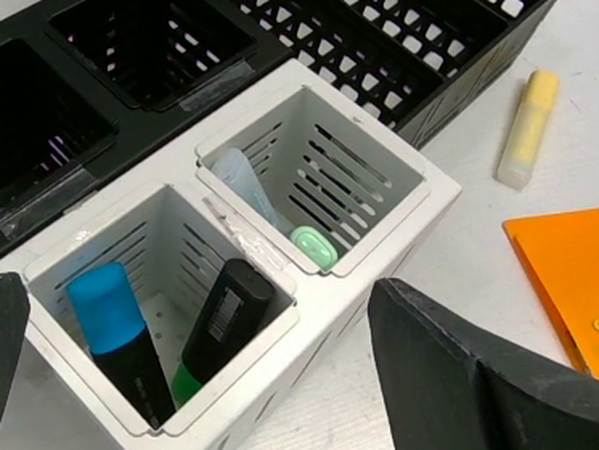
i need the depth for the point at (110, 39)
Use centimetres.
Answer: around 34.7 centimetres
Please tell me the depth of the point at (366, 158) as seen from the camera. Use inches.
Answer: around 12.4 inches
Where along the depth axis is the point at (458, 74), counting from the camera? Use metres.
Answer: around 0.404 metres
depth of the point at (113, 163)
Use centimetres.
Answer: around 26.4 centimetres
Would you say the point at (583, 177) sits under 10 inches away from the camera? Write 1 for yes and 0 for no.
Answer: 0
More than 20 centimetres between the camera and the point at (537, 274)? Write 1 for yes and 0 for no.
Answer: 1
